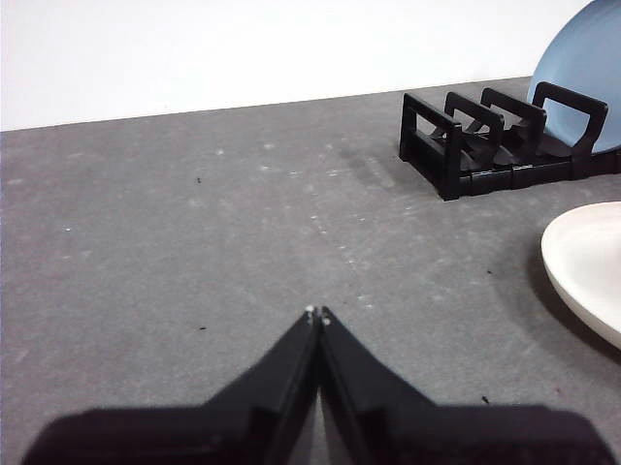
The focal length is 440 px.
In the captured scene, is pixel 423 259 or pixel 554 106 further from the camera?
pixel 554 106

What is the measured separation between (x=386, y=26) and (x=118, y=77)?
43.5 centimetres

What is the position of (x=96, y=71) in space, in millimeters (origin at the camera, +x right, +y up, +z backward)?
(-330, 243, -660)

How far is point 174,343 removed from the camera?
11.42 inches

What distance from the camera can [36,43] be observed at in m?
0.624

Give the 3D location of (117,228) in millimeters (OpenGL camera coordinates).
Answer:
(-187, 5, -414)

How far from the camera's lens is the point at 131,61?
66.6 cm

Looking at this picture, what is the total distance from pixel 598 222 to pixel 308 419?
1.160 ft

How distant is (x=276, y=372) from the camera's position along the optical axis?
0.297ft

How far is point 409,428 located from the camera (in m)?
0.054

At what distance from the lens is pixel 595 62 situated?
516 millimetres

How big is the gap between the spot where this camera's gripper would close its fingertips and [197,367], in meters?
0.168

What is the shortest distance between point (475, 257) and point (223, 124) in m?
0.443

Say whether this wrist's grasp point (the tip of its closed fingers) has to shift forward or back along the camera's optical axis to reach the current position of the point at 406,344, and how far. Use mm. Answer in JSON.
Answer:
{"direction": "forward", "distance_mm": 152}

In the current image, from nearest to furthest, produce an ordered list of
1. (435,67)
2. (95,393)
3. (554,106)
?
(95,393), (554,106), (435,67)

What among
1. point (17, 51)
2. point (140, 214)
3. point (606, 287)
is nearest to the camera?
point (606, 287)

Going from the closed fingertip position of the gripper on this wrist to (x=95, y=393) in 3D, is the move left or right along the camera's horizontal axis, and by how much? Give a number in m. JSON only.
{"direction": "left", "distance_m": 0.130}

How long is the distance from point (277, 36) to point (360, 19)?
14.0cm

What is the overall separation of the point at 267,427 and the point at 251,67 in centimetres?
72.2

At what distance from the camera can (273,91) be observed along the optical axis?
745 mm

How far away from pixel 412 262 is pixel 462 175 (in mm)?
138

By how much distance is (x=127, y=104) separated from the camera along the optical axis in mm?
694

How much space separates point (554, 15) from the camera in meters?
0.806

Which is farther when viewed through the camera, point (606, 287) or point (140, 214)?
point (140, 214)

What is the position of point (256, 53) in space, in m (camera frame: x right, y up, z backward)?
(-0.098, 0.288, -0.707)

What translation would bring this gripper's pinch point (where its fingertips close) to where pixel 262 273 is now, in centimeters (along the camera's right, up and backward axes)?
(-4.4, -0.5, -21.9)

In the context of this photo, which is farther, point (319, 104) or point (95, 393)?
point (319, 104)
